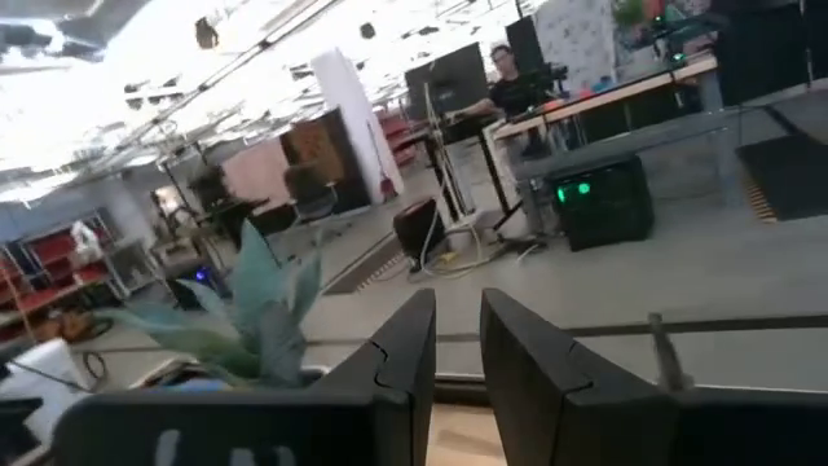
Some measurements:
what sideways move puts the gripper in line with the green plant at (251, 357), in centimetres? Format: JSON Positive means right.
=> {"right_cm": -15}
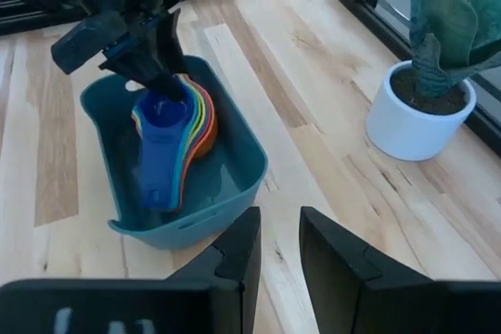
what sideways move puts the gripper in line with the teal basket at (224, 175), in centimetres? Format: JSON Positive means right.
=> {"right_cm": -4}
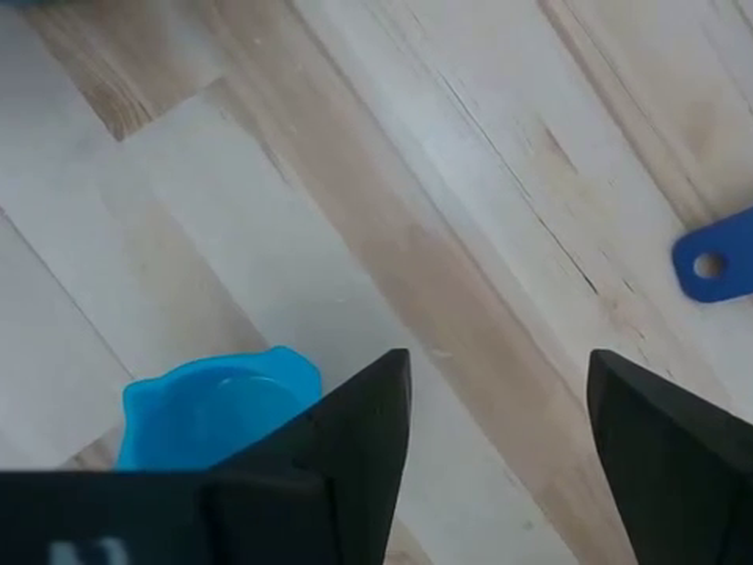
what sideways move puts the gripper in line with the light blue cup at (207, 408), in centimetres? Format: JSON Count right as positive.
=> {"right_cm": -8}
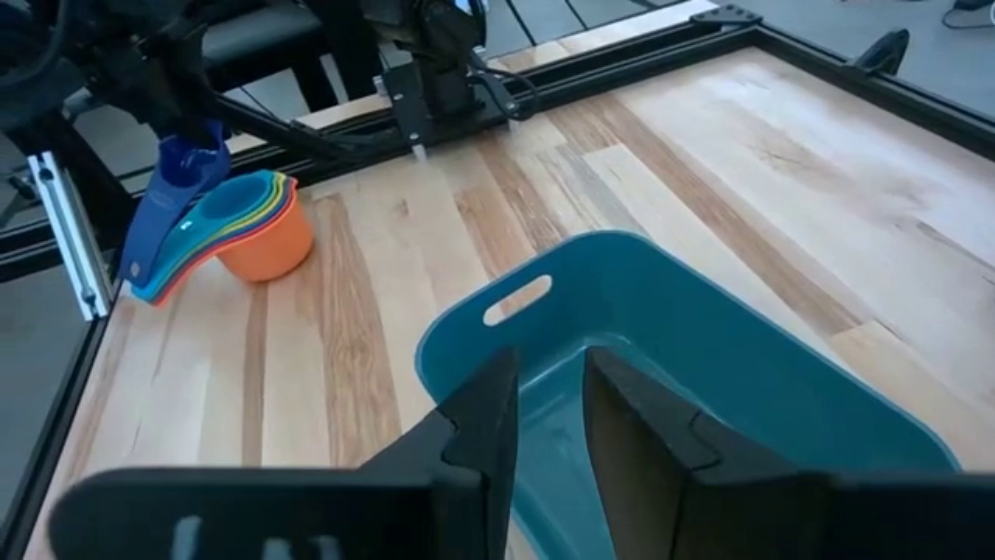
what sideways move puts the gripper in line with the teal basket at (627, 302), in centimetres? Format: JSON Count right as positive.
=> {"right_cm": 6}
